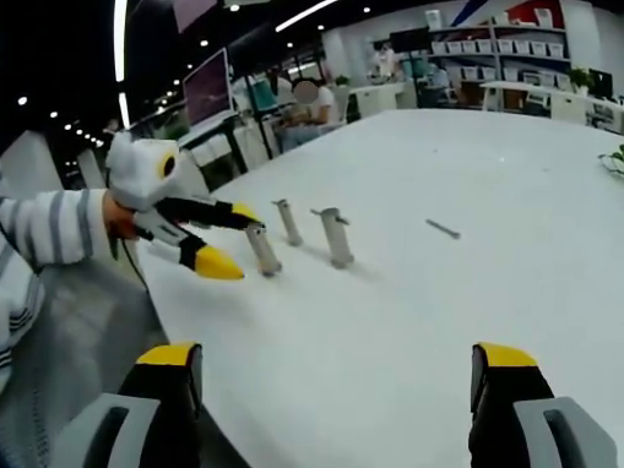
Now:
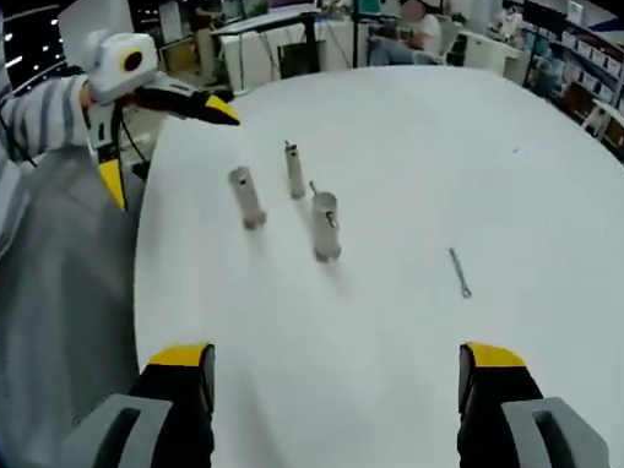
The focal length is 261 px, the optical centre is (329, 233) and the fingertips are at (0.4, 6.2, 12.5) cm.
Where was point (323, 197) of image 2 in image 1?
[327, 212]
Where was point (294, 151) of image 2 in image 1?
[285, 203]
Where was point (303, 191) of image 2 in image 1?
[299, 238]
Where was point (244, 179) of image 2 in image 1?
[258, 230]
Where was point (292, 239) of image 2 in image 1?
[309, 266]
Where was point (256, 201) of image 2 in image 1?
[271, 251]
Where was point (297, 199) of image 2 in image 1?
[296, 245]
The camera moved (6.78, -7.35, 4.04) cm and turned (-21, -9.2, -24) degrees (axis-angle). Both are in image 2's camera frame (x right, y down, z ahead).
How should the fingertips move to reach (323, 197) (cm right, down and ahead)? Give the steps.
Match in image 1: (327, 212)
Lens distortion: small
With the camera's turn undone = (327, 212) rotated by (21, 9.2, 24) degrees = (402, 120)
Shift in x = 402 − 323 = 79 px
Pixels from centre = 402 − 329 = 73 px
Depth = (focal length × move right − pixels from centre × move ahead) / shift = (261 × 6.78 − 73 × 4.04) / 79 = (1769.58 − 294.92) / 79 = 1474.66 / 79 = 18.7 cm
Right of the camera = (x − centre x) × depth / focal length = (323 − 329) × 18.7 / 261 = -0.4 cm
Down from the camera = (y − centre y) × depth / focal length = (197 − 233) × 18.7 / 261 = -2.6 cm
Offset = (right, down, depth) − fingertips = (-0.4, -2.6, 18.7) − (0.4, 6.2, 12.5) = (-0.8, -8.8, 6.2) cm
Between the fingers? no
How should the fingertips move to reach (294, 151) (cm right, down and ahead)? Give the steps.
Match in image 1: (285, 203)
Lens distortion: small
With the camera's turn undone = (285, 203) rotated by (21, 9.2, 24) degrees = (363, 92)
Shift in x = 363 − 294 = 69 px
Pixels from centre = 363 − 329 = 34 px
Depth = (focal length × move right − pixels from centre × move ahead) / shift = (261 × 6.78 − 34 × 4.04) / 69 = (1769.58 − 137.36) / 69 = 1632.22 / 69 = 23.7 cm
Right of the camera ≈ -3.2 cm
Down from the camera ≈ -7.8 cm
Offset = (right, down, depth) − fingertips = (-3.2, -7.8, 23.7) − (0.4, 6.2, 12.5) = (-3.6, -14.0, 11.2) cm
Between the fingers? no
